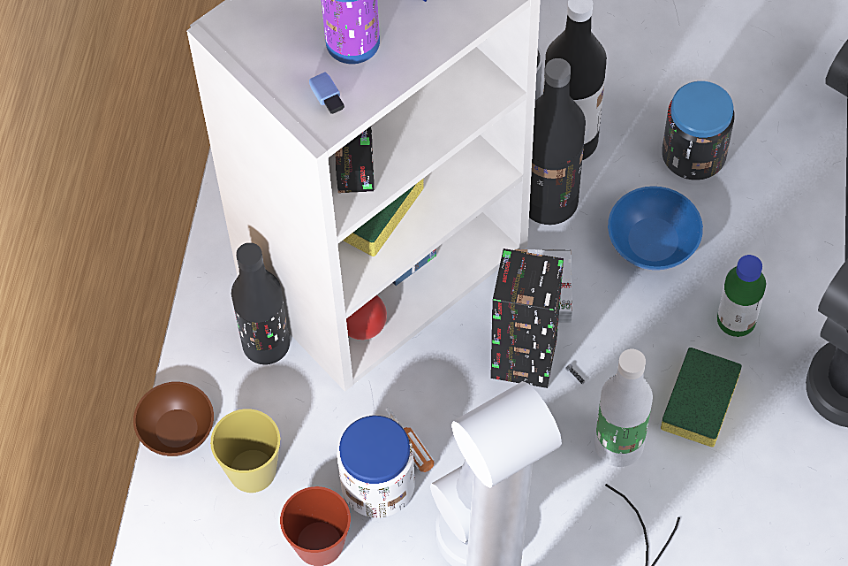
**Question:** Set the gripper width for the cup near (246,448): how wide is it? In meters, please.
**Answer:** 0.08 metres

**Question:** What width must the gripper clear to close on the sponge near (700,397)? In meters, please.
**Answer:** 0.07 metres

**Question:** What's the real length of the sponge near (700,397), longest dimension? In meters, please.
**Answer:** 0.11 metres

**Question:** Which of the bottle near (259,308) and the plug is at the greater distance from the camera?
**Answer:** The bottle

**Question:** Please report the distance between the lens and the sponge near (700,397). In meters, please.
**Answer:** 2.54 metres

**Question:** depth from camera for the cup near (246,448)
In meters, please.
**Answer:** 2.54 metres

